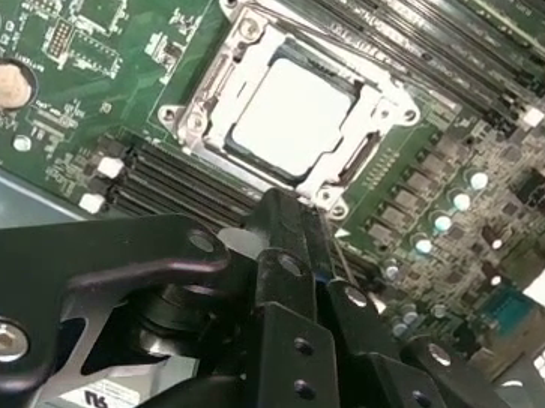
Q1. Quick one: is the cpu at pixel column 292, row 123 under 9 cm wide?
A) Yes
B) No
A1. A

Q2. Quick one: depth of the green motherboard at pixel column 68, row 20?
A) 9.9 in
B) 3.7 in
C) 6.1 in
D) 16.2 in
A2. A

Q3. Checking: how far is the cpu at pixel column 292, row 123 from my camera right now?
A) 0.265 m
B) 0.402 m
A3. A

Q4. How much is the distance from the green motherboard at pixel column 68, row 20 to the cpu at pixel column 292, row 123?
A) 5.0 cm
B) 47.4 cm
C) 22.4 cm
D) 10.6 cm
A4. D

